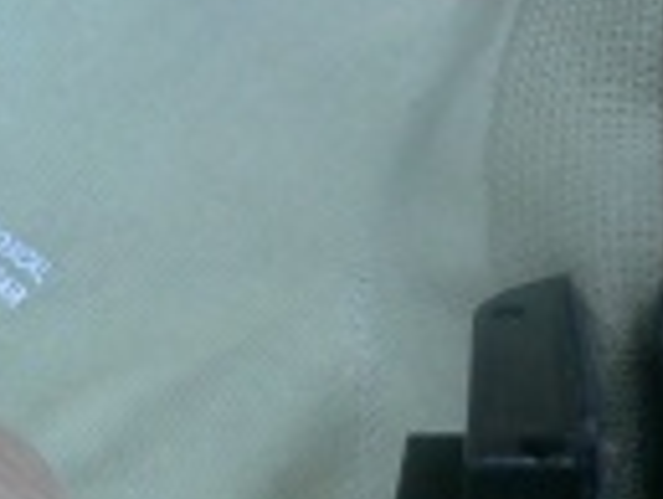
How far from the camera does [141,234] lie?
16.1 cm

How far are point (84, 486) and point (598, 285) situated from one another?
0.077 metres

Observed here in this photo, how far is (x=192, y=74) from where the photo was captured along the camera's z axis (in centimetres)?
17.0

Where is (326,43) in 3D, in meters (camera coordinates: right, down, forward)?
(0.000, -0.029, 0.166)

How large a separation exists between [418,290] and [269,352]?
0.068 feet

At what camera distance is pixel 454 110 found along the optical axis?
0.136m

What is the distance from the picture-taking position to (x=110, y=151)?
0.169 meters

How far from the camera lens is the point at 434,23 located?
0.164 m

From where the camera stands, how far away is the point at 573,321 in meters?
0.094

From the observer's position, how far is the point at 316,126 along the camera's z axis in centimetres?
15.9

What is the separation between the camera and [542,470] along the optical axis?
0.073m

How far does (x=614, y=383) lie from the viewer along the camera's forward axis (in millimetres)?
96

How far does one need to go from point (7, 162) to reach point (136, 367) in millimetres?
41

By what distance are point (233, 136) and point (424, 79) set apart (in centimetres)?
2.8

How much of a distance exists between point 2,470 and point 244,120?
0.059 meters

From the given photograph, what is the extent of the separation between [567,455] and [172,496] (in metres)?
0.077

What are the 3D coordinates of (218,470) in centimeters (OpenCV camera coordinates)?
(-1.3, 2.7, 13.9)

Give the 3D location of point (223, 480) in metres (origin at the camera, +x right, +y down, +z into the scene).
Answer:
(-0.013, 0.028, 0.138)

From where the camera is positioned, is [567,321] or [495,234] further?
[495,234]
